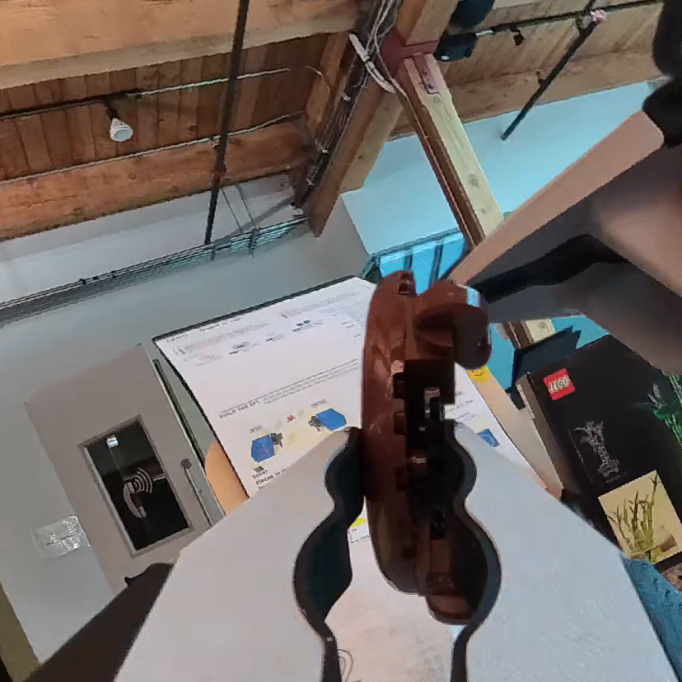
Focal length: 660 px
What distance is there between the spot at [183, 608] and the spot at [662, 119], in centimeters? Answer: 16.7 centimeters
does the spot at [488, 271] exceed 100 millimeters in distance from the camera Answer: Yes
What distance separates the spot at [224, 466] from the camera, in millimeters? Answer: 673 millimeters
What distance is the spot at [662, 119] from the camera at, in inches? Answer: 7.1 inches
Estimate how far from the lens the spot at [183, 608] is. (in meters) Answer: 0.084 meters
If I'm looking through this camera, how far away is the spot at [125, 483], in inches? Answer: 177.0 inches
